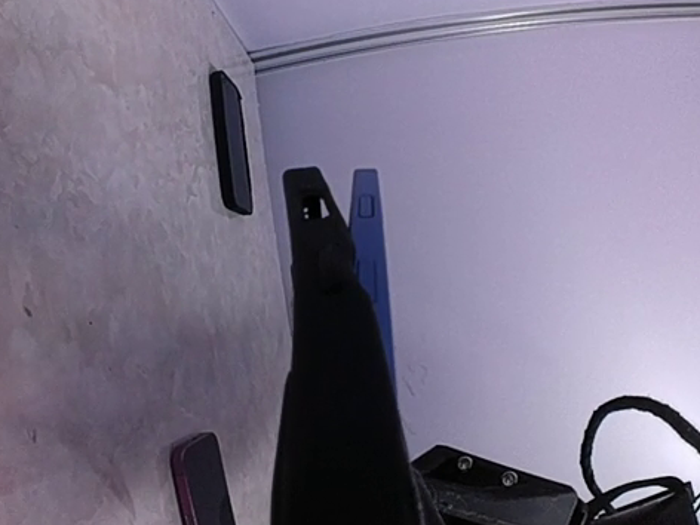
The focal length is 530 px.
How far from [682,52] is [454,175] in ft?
1.687

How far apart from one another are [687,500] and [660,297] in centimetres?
66.1

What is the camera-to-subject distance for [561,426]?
77.6 cm

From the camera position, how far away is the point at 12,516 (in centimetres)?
15.3

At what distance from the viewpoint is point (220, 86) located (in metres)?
0.513

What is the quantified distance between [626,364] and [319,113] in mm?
652

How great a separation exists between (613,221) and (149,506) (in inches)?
30.64

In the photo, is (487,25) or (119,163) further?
(487,25)

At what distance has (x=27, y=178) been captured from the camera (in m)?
0.203

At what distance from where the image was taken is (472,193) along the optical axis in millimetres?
801

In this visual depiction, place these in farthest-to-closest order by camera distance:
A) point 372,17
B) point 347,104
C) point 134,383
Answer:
point 347,104, point 372,17, point 134,383

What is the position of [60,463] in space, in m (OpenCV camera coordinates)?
(-0.124, 0.088, 0.192)

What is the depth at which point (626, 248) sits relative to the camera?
2.549 ft

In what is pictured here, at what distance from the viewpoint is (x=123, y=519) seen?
0.228 meters

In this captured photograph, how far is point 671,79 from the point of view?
30.62 inches

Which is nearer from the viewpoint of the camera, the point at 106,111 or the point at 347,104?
the point at 106,111

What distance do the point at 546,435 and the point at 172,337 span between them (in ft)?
2.161

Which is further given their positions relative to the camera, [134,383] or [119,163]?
[119,163]

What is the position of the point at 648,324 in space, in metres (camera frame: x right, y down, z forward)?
(0.493, 0.108, 0.769)

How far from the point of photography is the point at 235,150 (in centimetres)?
53.2

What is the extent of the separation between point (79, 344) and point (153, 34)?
263 mm

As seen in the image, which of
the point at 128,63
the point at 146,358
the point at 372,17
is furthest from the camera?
the point at 372,17

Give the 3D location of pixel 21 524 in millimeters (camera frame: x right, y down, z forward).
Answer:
(-125, 102, 157)
